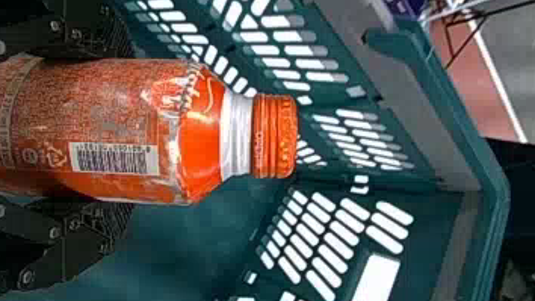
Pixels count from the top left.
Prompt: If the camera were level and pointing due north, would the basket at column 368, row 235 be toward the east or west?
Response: east

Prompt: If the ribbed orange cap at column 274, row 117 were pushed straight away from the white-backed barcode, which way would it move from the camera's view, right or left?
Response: right

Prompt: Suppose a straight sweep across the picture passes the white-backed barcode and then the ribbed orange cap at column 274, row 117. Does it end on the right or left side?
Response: right

